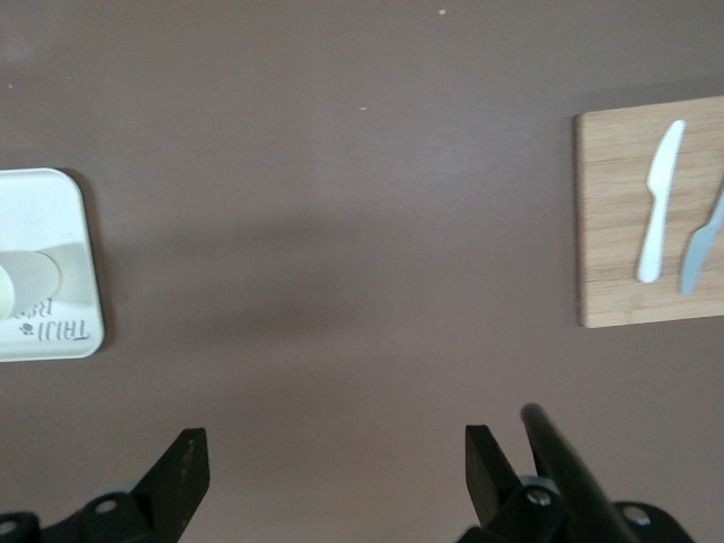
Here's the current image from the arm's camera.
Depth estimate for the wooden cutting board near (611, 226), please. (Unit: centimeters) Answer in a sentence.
Seen from the camera, the wooden cutting board near (611, 226) lies at a depth of 47.7 cm.
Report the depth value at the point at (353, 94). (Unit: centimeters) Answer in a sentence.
The point at (353, 94) is at a depth of 47.1 cm.
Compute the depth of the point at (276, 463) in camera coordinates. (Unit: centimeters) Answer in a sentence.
The camera is separated from the point at (276, 463) by 54.8 cm.
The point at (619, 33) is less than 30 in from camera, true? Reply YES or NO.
YES
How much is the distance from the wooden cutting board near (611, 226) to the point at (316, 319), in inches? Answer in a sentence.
Going straight from the wooden cutting board near (611, 226) to the point at (316, 319) covers 13.6 in.
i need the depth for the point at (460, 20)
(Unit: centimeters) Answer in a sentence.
Looking through the camera, the point at (460, 20) is about 45.5 cm away.
